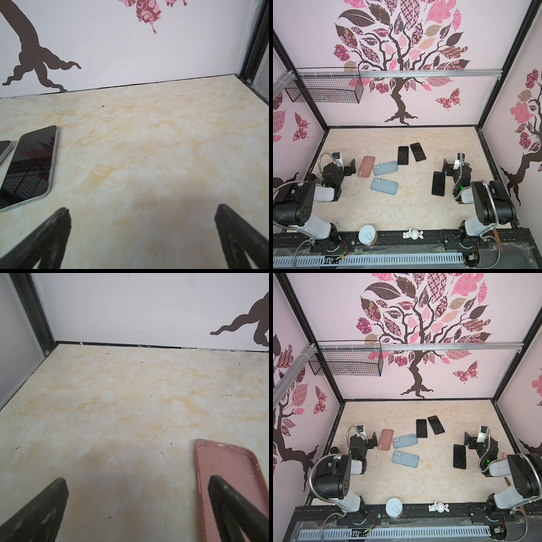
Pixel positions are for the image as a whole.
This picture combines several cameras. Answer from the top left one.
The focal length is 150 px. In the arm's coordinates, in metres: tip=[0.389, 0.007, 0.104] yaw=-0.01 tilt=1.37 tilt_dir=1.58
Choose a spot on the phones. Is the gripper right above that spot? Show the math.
Phones: pixel (26, 168)
Going straight down, the gripper lands at: (149, 257)
Error right in the image ≈ -0.190 m
Error up in the image ≈ 0.110 m
Image right, in the arm's axes = (cos(yaw), sin(yaw)) = (cos(-0.01), sin(-0.01)) = (1.000, -0.010)
Image up, in the arm's axes = (-sin(yaw), cos(yaw)) = (0.010, 1.000)
Move = error right × image right + error up × image up = -0.190 × (1.000, -0.010) + 0.110 × (0.010, 1.000) = (-0.189, 0.112) m
Target = tip + move = (0.389, 0.007) + (-0.189, 0.112) = (0.200, 0.119) m
Length of the move = √((-0.189)² + 0.112²) = 0.220 m
Lined up (within 0.02 m)? 0.220 ≥ 0.02, so no
